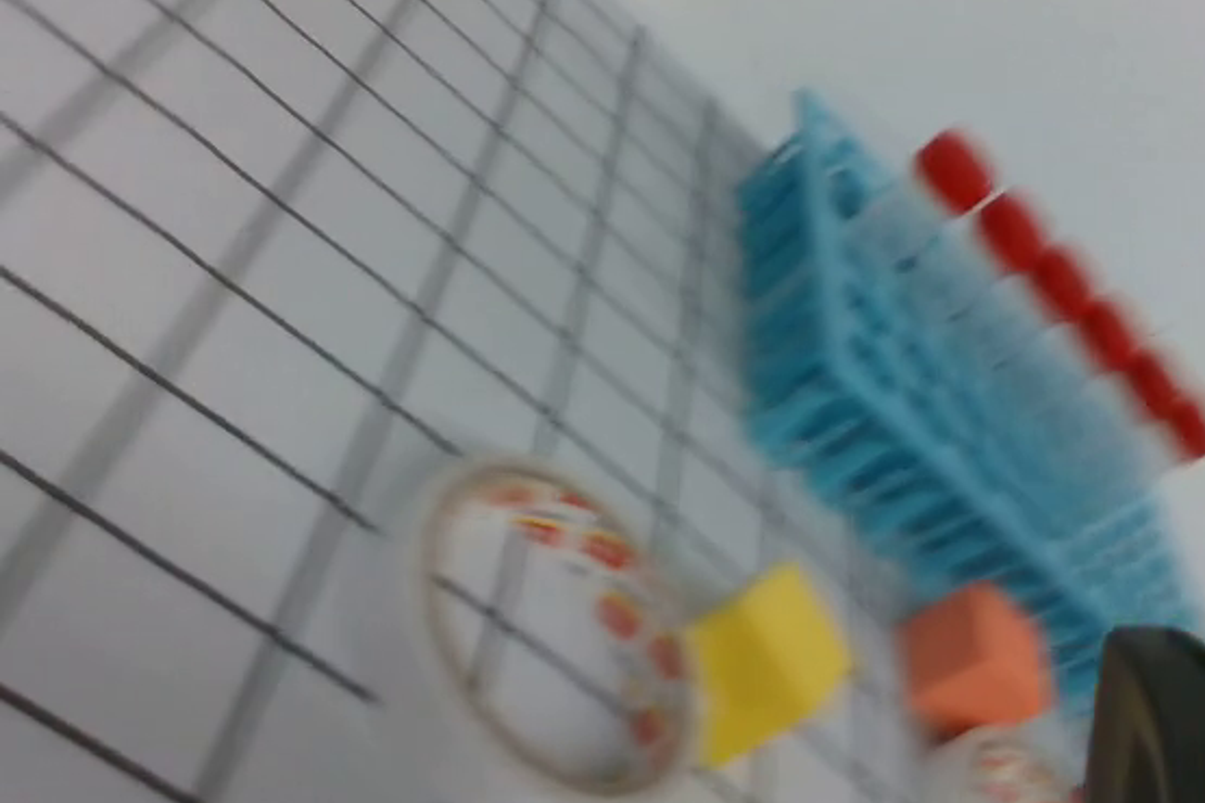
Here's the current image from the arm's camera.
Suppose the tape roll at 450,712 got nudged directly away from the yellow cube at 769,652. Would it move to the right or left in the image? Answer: left
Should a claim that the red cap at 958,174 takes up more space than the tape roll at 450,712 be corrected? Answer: yes
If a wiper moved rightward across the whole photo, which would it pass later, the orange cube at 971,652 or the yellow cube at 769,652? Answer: the orange cube
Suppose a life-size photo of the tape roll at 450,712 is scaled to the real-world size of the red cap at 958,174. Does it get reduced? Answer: yes
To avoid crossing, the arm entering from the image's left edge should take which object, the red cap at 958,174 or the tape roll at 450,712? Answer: the tape roll
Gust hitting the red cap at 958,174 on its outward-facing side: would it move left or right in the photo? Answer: left
